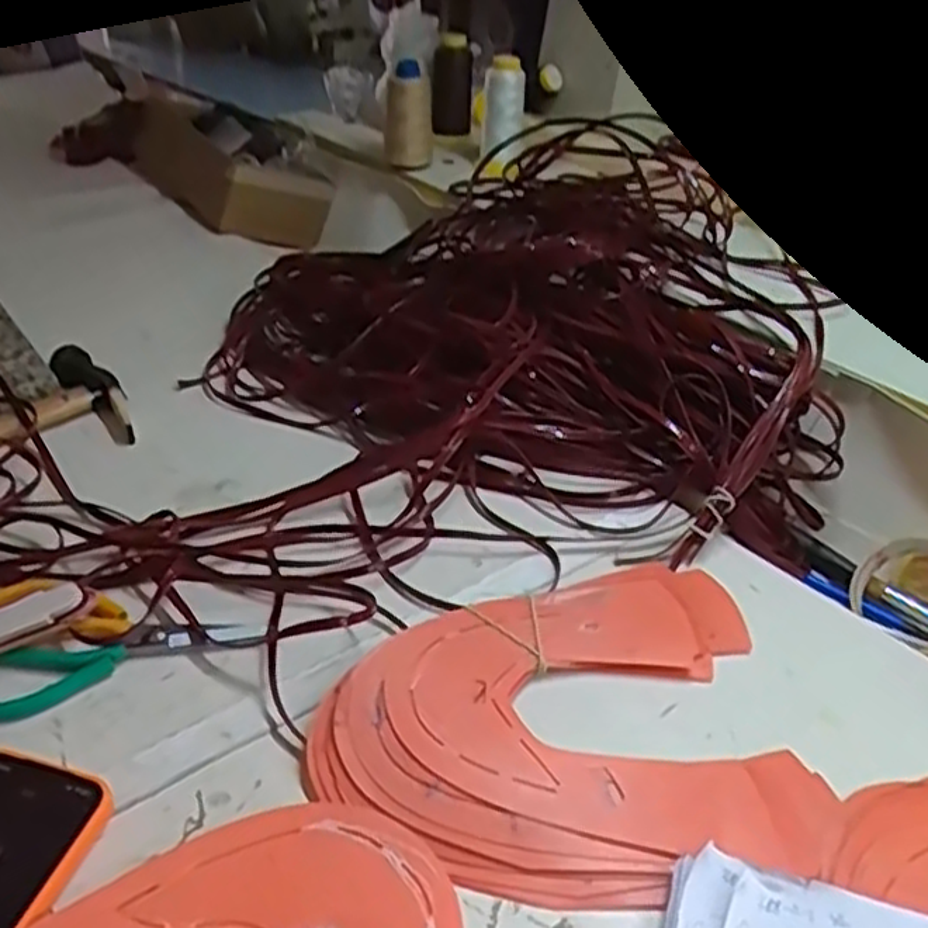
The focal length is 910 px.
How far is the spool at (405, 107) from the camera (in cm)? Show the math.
Edges: (408, 58), (408, 170)
Actual size ≈ 13.1 cm
Size in pixels = 170 - 58 = 112 px
Depth = focal length · actual size / size in pixels = 910 · 13.1 / 112 = 106.4 cm
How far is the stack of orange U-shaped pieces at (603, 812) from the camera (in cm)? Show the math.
Edges: (304, 750), (750, 650)
Actual size ≈ 25.1 cm
Size in pixels = √((750 - 304)² + (750 - 650)²) = 457 px
Depth = focal length · actual size / size in pixels = 910 · 25.1 / 457 = 50.0 cm
